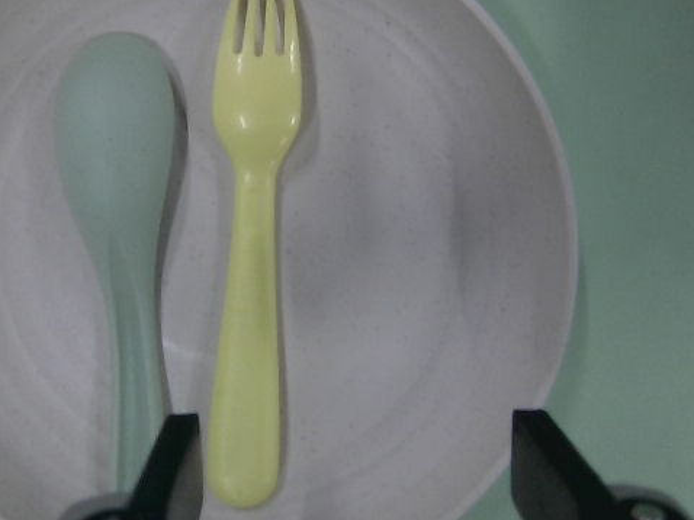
Say whether the off-white plate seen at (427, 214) is less than 15 cm from the pincer tips.
A: No B: Yes
B

How far should the fingers shift up or down, in the wrist frame, to be in line with the spoon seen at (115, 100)?
A: 8.2 cm down B: 8.2 cm up
B

Need the left-right offset of the spoon wrt the fingertips.
A: 7.0 cm right B: 7.0 cm left
B

